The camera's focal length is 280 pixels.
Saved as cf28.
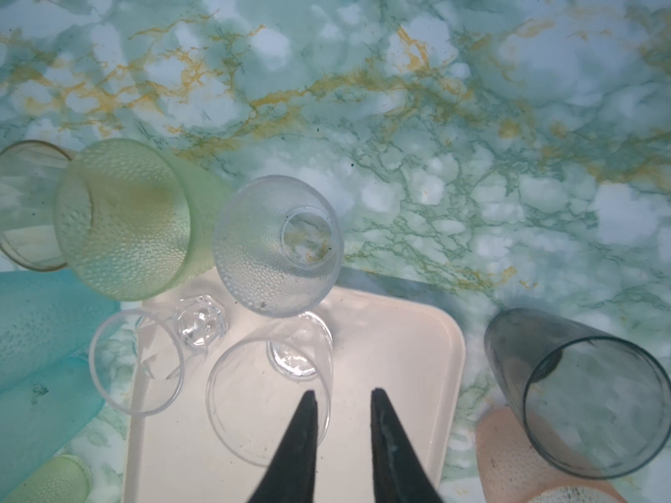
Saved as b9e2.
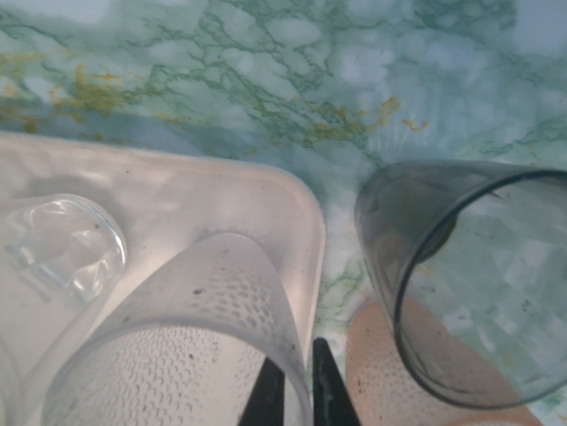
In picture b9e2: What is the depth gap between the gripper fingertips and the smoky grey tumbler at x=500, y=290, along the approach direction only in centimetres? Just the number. 2.8
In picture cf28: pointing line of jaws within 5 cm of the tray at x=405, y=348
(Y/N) N
